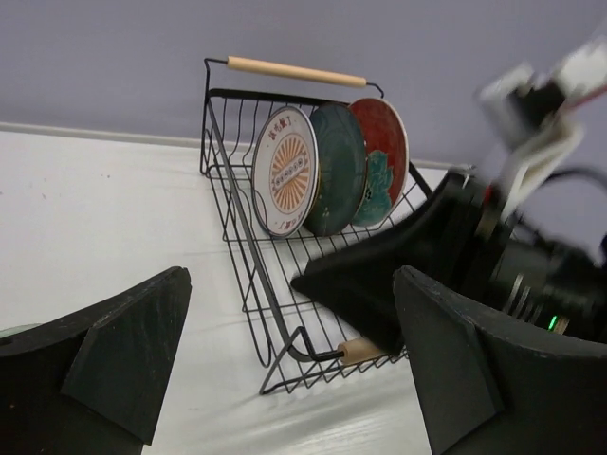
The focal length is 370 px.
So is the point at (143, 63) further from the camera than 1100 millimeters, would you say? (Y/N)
N.

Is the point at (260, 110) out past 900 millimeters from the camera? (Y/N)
N.

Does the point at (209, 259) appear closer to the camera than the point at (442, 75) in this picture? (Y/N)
Y.

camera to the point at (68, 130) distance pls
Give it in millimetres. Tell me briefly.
Roughly 607 millimeters from the viewpoint.

